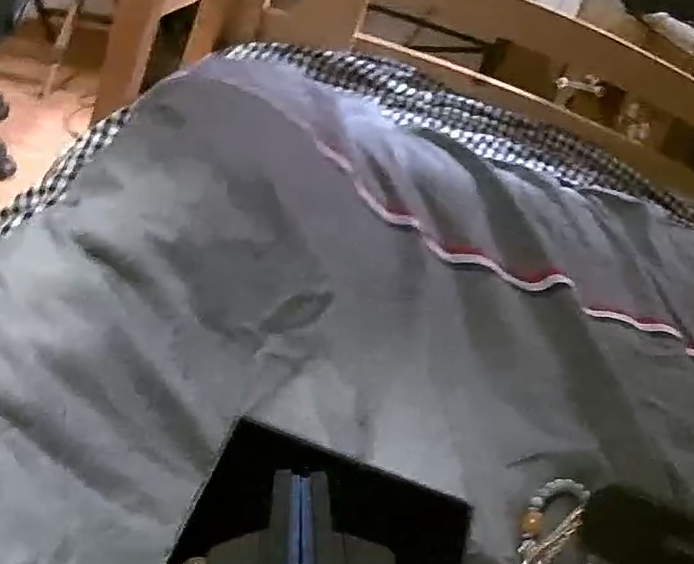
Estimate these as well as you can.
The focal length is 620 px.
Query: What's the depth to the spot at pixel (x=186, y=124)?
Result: Maybe 35.6 cm.
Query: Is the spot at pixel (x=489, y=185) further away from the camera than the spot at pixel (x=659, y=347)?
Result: Yep.
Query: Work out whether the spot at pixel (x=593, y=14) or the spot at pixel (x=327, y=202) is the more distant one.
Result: I'd go with the spot at pixel (x=593, y=14).
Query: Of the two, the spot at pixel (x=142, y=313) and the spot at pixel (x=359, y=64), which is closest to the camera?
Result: It's the spot at pixel (x=142, y=313).
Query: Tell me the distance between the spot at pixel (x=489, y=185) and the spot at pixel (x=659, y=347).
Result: Somewhere around 22.8 cm.
